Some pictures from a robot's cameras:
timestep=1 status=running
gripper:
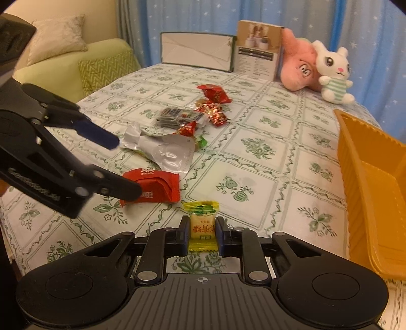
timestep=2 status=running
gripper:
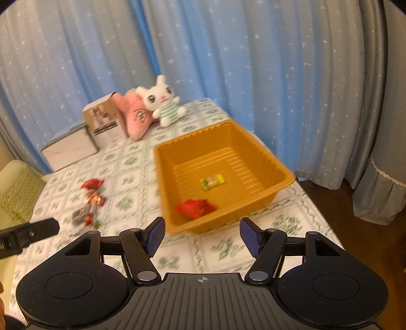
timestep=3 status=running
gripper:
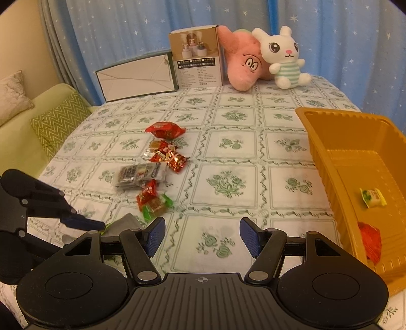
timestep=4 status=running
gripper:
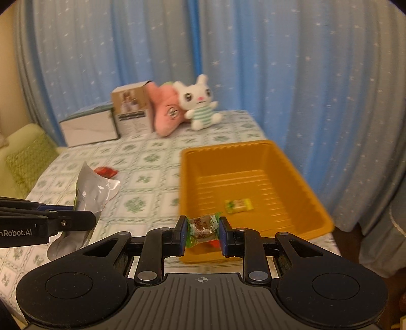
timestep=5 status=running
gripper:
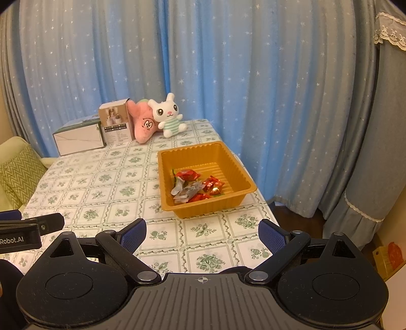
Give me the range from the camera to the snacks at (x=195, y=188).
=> 480 mm
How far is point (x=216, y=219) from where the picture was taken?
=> 444 mm
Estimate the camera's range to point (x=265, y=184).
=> 1323 mm
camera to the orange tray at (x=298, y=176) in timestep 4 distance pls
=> 311 mm
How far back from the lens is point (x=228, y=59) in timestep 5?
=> 866 mm
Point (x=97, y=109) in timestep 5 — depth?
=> 1050 mm
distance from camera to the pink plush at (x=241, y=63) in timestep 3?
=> 449 mm
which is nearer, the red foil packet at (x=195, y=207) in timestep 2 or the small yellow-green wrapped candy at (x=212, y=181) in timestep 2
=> The red foil packet
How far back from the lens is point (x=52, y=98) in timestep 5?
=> 1000 mm
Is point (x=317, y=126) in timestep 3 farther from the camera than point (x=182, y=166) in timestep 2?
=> No
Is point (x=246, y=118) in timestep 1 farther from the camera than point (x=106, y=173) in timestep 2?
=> No
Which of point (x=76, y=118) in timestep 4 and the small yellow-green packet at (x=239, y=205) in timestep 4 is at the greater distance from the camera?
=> Point (x=76, y=118) in timestep 4
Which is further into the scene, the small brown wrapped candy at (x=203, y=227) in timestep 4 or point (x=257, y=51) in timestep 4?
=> Point (x=257, y=51) in timestep 4
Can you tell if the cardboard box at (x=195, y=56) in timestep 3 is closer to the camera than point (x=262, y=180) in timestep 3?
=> No
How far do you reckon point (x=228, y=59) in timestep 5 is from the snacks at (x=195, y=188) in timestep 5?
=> 765 mm
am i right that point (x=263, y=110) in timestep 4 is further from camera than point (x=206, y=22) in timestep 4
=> Yes
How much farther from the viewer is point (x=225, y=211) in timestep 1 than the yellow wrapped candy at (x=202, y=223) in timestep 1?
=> 47 mm
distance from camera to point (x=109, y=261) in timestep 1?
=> 61 mm
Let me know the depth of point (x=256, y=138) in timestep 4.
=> 558 mm
